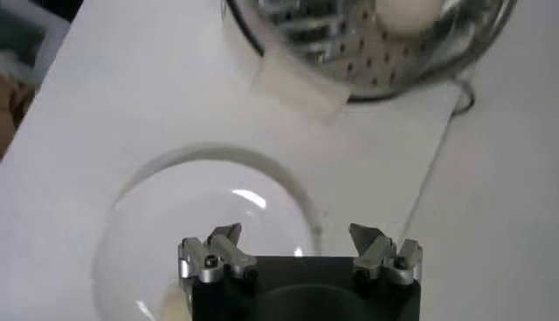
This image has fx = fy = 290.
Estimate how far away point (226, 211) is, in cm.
43.2
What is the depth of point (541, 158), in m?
0.352
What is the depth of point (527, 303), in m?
0.300
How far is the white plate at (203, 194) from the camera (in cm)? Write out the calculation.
Physical size ≈ 28.9 cm
Opposite edges: (93, 270), (287, 192)
Apparent size = √((287 - 93)² + (270 - 192)²) = 209 px
Depth = focal length × physical size / apparent size = 290 × 28.9 / 209 = 40.1 cm
